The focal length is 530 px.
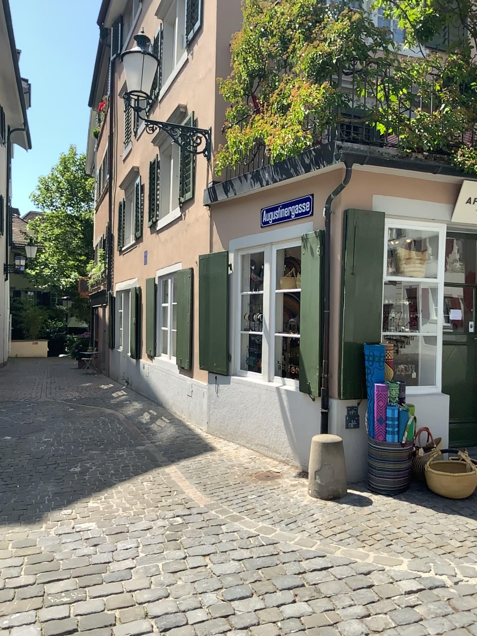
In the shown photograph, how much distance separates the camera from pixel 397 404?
14.8 feet

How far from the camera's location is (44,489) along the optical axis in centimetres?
466

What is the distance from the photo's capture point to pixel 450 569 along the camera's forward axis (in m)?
3.21

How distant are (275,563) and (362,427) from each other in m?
1.90

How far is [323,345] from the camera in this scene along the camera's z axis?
4801 mm

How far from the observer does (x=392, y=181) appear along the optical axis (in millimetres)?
4840

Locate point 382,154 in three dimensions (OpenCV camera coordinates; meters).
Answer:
(1.28, -1.45, 4.76)

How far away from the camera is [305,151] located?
16.4ft

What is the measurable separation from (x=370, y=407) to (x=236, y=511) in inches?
60.6

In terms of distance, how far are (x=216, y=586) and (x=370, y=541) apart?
115cm

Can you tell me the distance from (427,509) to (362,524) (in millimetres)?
633

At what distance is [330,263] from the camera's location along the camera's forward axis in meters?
4.81

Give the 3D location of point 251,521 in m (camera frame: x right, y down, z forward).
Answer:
(0.08, 1.50, 3.88)

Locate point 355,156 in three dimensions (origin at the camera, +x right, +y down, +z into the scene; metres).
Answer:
(1.05, -1.44, 4.80)

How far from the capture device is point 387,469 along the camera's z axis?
4.52 meters

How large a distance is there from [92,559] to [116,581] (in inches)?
13.2

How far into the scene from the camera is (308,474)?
4.51 meters
